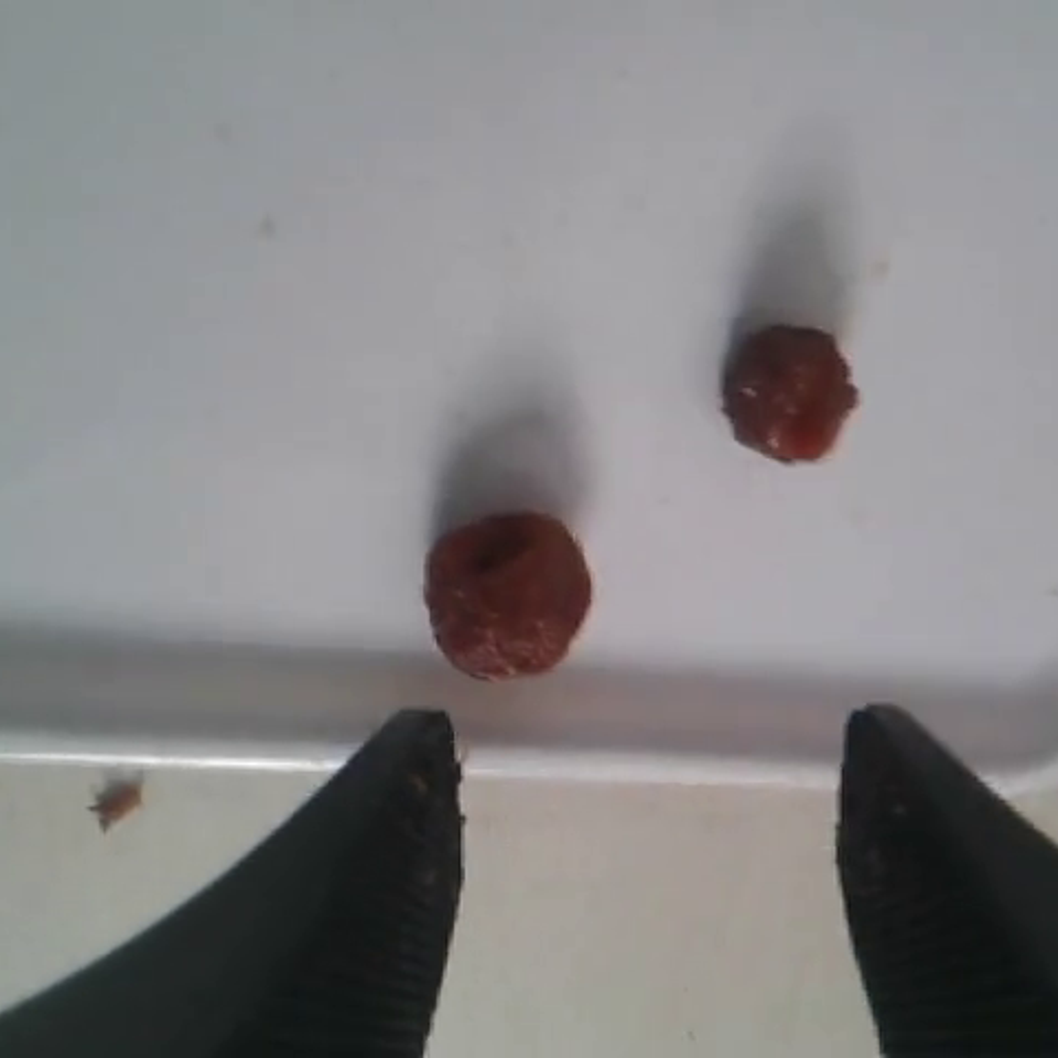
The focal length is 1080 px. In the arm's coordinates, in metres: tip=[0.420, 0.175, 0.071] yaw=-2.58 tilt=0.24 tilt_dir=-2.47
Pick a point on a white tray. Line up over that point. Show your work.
White tray: pixel (316, 281)
Spot straight below the gripper: (551, 551)
Offset right in the image ≈ -0.036 m
Offset up in the image ≈ 0.044 m
Image right, in the arm's axes = (cos(yaw), sin(yaw)) = (cos(-2.58), sin(-2.58)) = (-0.846, -0.533)
Image up, in the arm's axes = (-sin(yaw), cos(yaw)) = (0.533, -0.846)
Move = offset right · image right + offset up · image up = -0.036 · (-0.846, -0.533) + 0.044 · (0.533, -0.846) = (0.054, -0.018) m
New position = tip + move = (0.420, 0.175) + (0.054, -0.018) = (0.474, 0.157) m
Length of the move = √(0.054² + (-0.018)²) = 0.057 m
Lined up before the move (within 0.02 m)? 0.057 ≥ 0.02, so no
